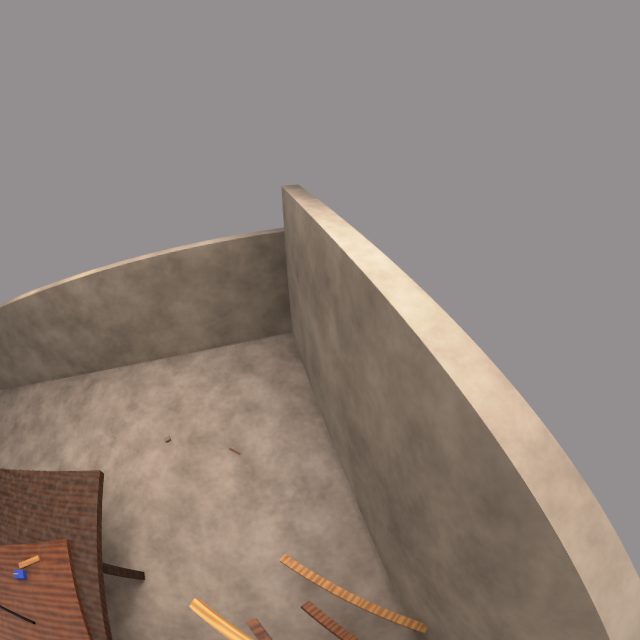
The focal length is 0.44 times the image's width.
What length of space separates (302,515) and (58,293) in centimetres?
272.8

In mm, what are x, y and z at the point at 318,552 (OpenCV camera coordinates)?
(-9, 1417, 1321)

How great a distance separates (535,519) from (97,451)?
9.148ft

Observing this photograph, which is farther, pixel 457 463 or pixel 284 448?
pixel 284 448

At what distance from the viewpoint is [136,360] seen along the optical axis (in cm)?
250.7

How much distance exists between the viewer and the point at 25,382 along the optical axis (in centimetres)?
208.7

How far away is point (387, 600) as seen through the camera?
1040 millimetres

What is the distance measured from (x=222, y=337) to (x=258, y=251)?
0.96m

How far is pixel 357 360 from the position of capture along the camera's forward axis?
43.04 inches

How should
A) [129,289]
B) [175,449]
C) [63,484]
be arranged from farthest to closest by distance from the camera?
[129,289]
[175,449]
[63,484]

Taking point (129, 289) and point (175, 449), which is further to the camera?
point (129, 289)

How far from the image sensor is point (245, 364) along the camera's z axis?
2573 mm

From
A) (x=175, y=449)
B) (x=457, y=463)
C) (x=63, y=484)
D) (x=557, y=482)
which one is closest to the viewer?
(x=557, y=482)

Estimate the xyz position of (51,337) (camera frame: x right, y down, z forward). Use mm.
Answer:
(-2754, 179, 1975)

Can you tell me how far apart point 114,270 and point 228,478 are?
1.88m

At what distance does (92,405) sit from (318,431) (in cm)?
222.7

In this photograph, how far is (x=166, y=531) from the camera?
4.365 feet

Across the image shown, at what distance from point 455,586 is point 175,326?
272.5 centimetres

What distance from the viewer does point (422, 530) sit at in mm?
729

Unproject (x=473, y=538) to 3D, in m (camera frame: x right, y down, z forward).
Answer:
(0.371, 0.528, 0.469)

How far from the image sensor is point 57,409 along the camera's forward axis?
195.4 cm

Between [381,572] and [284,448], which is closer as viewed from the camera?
[381,572]

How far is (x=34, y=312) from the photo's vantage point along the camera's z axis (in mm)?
1759
